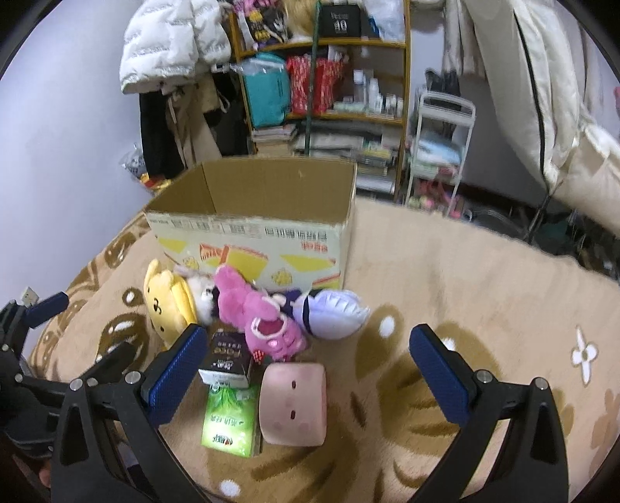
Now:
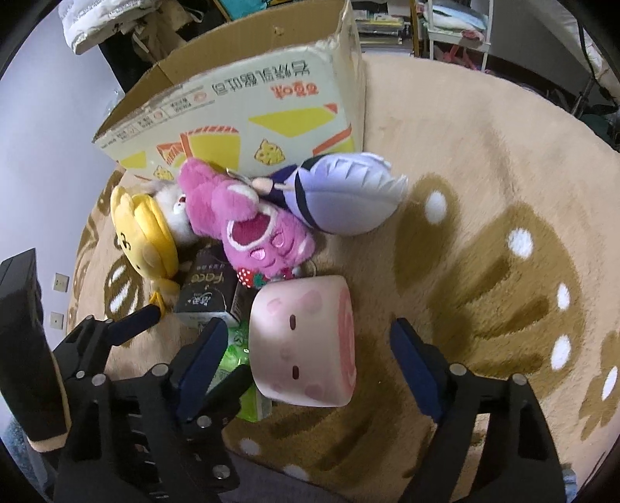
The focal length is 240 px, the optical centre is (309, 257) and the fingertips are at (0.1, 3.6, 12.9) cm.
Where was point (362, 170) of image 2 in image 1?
[344, 303]
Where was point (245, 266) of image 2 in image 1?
[261, 349]
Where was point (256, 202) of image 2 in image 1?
[279, 311]
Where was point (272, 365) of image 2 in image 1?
[278, 409]
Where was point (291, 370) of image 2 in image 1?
[290, 413]
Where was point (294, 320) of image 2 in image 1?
[294, 384]
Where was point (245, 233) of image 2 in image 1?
[267, 328]
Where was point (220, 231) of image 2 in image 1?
[245, 323]
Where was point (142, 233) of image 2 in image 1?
[175, 305]
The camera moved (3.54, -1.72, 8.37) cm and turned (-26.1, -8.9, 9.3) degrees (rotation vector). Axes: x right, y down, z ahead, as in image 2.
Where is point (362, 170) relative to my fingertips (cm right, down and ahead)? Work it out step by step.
In image 1: (344, 303)
Lens distortion: small
Without the rotation = (344, 303) rotated by (26.1, 8.9, -9.3) degrees = (383, 181)
Shift in x = 383 - 362 = 21 px
Pixels from centre = 383 - 309 = 74 px
Depth = (focal length * move right - pixels from centre * move ahead) / shift = (240 * 3.54 - 74 * 8.37) / 21 = (849.6 - 619.38) / 21 = 230.22 / 21 = 11.0 cm
Right of the camera ≈ 2.6 cm
Down from the camera ≈ -4.3 cm
Offset = (right, down, depth) - fingertips = (2.6, -4.3, 11.0) - (0.1, 3.6, 12.9) = (2.5, -7.9, -1.9) cm
Would closing now pinch that exact spot? no
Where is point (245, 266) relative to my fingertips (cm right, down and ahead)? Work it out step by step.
In image 1: (261, 349)
Lens distortion: small
Without the rotation = (261, 349) rotated by (26.1, 8.9, -9.3) degrees = (307, 238)
Shift in x = 307 - 245 = 62 px
Pixels from centre = 307 - 309 = -2 px
Depth = (focal length * move right - pixels from centre * move ahead) / shift = (240 * 3.54 - (-2) * 8.37) / 62 = (849.6 - (-16.74)) / 62 = 866.34 / 62 = 14.0 cm
Right of the camera = (x - centre x) * depth / focal length = (245 - 309) * 14.0 / 240 = -3.7 cm
Down from the camera = (y - centre y) * depth / focal length = (266 - 257) * 14.0 / 240 = 0.5 cm
Offset = (right, down, depth) - fingertips = (-3.7, 0.5, 14.0) - (0.1, 3.6, 12.9) = (-3.8, -3.1, 1.1) cm
Would closing now pinch that exact spot? no
